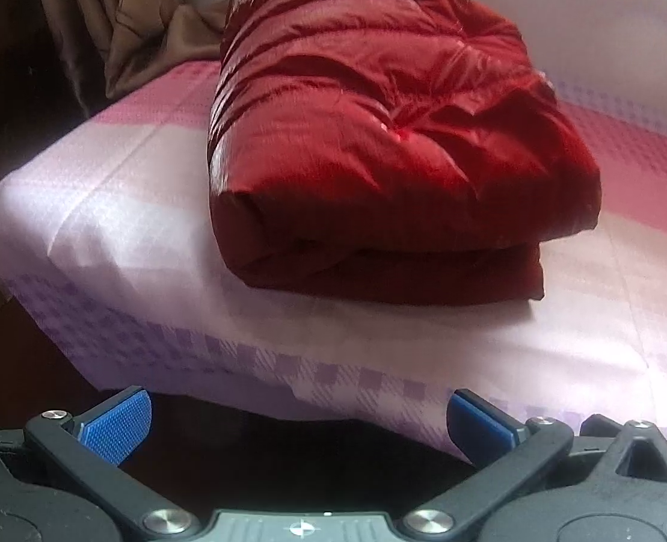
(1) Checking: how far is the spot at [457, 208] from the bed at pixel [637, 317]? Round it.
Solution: 9 inches.
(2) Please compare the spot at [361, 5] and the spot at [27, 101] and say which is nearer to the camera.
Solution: The spot at [361, 5].
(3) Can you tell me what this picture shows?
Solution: A folded, shiny red quilted item lies on a surface covered with pink, white and purple patterned fabric, seen from above a gripper with two open fingers.
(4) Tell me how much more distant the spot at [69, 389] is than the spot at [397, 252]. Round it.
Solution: 18 inches.
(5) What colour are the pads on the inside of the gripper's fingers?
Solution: The pads are blue.
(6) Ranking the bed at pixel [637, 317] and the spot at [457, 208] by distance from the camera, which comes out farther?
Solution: The bed at pixel [637, 317].
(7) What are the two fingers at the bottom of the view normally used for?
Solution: Gripping and picking things up.
